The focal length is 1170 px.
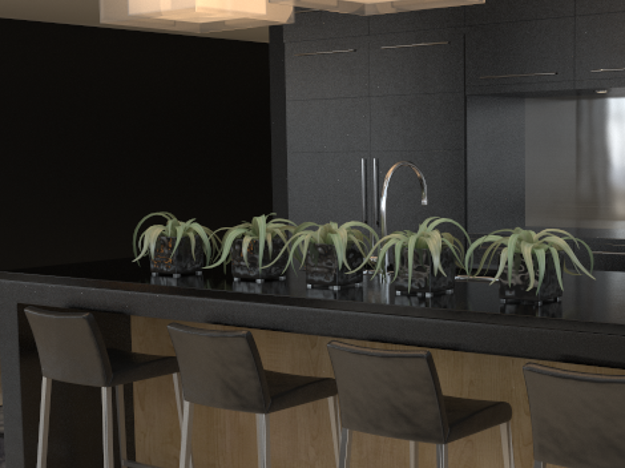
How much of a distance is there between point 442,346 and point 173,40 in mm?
9025

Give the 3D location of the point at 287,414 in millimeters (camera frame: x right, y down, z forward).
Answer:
(-95, 705, 4574)

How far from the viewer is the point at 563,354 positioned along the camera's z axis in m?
3.11

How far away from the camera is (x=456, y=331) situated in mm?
3336

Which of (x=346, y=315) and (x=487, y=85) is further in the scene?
(x=487, y=85)

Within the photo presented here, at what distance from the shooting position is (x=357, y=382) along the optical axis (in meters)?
3.48

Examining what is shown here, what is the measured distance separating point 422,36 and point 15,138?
187 inches

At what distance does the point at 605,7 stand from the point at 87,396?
3439mm

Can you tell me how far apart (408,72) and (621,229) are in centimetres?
161

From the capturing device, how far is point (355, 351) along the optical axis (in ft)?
11.2

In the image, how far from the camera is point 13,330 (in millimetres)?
4717

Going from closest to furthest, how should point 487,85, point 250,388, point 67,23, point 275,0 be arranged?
point 250,388 → point 275,0 → point 487,85 → point 67,23

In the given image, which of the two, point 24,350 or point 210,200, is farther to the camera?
point 210,200

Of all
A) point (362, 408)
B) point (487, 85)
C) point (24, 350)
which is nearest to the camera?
point (362, 408)

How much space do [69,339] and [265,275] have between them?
769mm

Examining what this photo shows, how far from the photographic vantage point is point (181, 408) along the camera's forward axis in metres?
4.59

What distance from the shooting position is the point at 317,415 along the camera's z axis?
4.47m

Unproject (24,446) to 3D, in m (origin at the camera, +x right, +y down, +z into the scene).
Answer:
(-1.15, 0.85, 4.74)

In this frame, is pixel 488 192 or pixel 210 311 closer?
pixel 210 311

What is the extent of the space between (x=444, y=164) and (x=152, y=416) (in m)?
2.74

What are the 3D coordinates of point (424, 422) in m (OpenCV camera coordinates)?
(0.32, 0.54, 3.36)

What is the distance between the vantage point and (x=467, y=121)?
6951mm

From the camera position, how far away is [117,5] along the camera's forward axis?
4.64 metres
